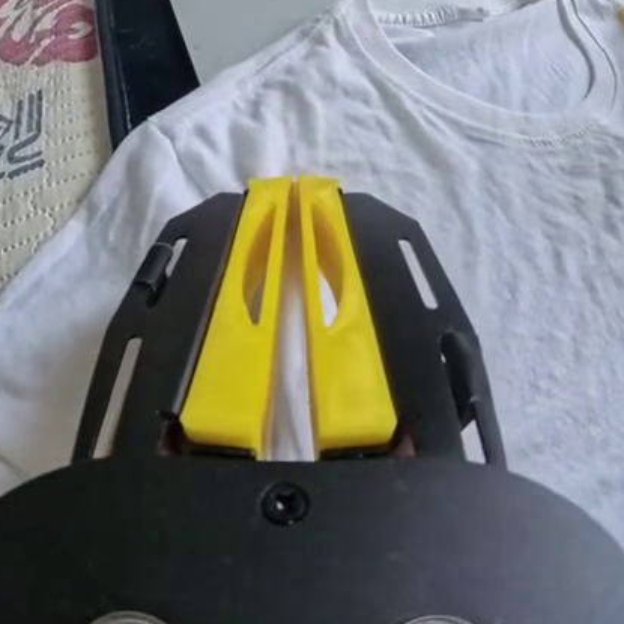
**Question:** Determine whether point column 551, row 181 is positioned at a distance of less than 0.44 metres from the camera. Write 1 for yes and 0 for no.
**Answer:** 1

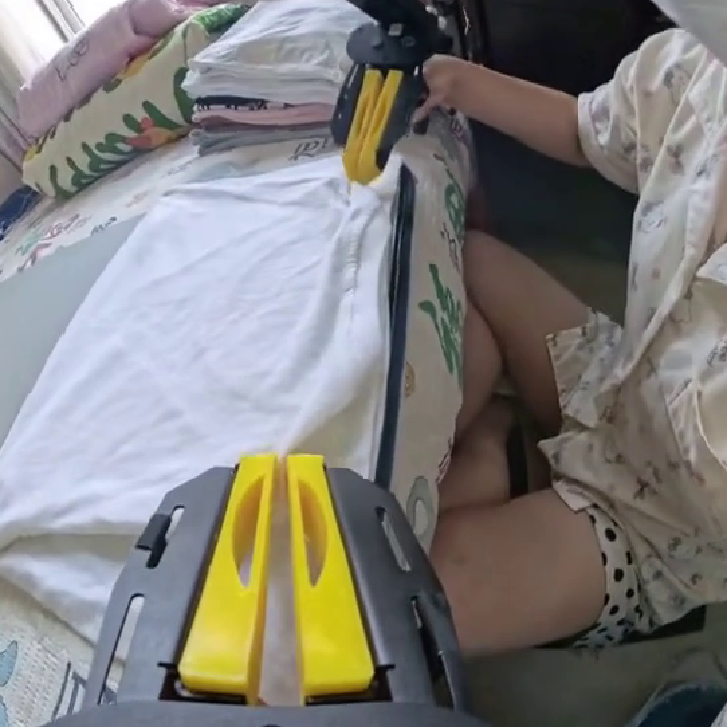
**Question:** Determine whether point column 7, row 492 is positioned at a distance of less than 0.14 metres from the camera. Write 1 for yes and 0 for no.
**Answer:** 0

